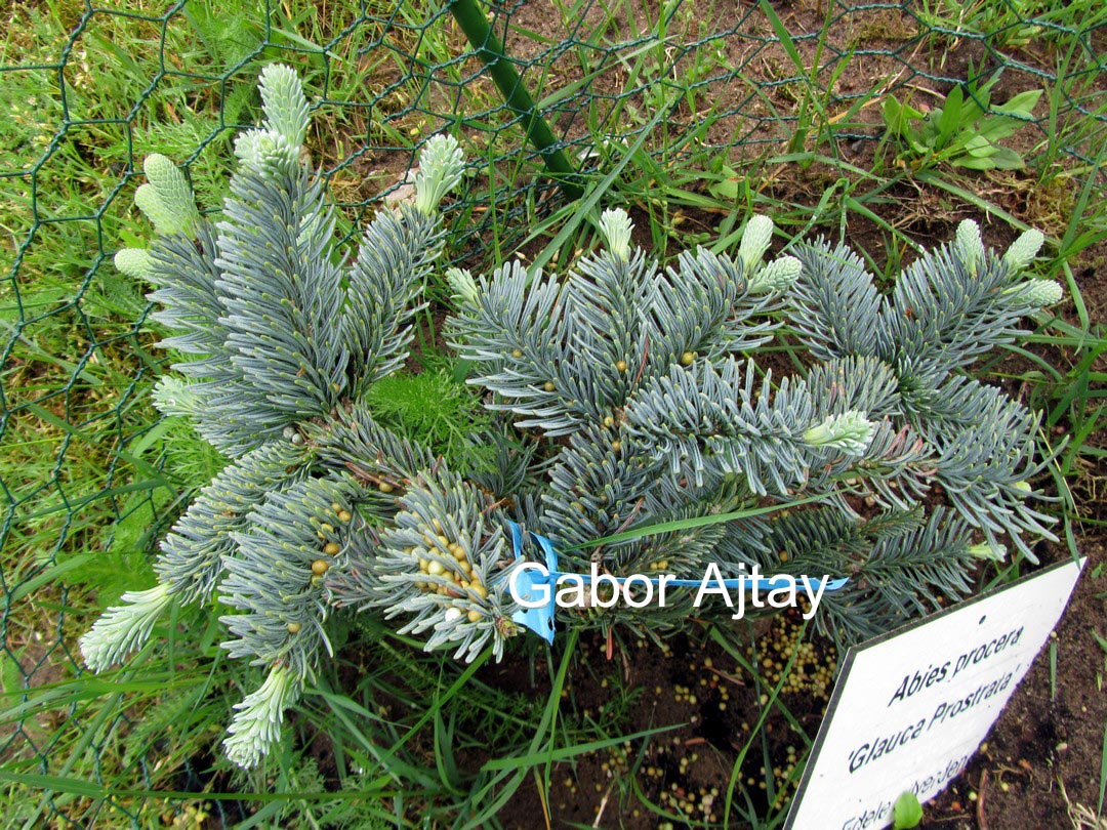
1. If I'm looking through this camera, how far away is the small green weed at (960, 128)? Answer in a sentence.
From the viewpoint of this photo, the small green weed at (960, 128) is 528 mm away.
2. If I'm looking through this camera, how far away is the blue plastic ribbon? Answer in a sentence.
From the viewpoint of this photo, the blue plastic ribbon is 312 mm away.
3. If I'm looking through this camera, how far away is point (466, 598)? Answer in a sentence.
From the viewpoint of this photo, point (466, 598) is 286 mm away.
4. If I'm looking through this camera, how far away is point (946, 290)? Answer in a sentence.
From the viewpoint of this photo, point (946, 290) is 362 mm away.
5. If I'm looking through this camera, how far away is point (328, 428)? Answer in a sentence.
From the viewpoint of this photo, point (328, 428) is 327 mm away.
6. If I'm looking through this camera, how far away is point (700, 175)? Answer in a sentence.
From the viewpoint of this photo, point (700, 175) is 526 mm away.
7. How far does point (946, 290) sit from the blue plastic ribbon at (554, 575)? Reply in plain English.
Straight-line distance, the blue plastic ribbon at (554, 575) to point (946, 290): 190 mm.
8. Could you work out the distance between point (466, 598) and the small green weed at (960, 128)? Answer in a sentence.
The real-world distance between point (466, 598) and the small green weed at (960, 128) is approximately 416 mm.
